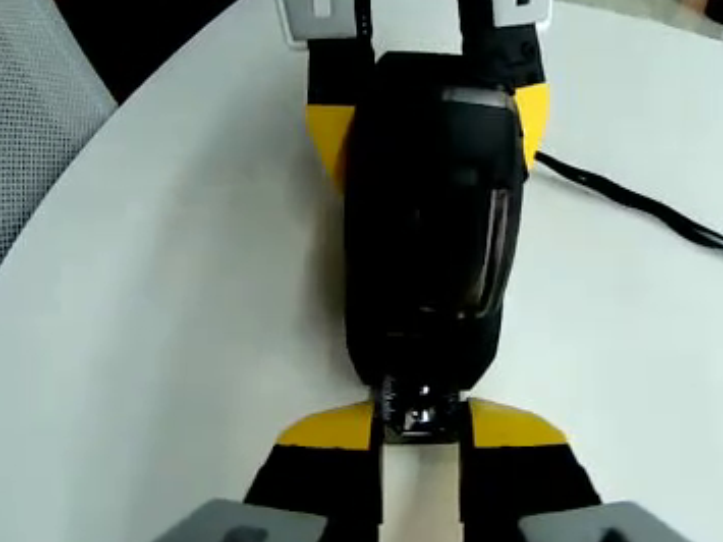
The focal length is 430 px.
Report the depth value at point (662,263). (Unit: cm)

16.4

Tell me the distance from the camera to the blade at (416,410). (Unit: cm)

12.0

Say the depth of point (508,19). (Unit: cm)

12.1

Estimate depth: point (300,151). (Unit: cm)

22.0

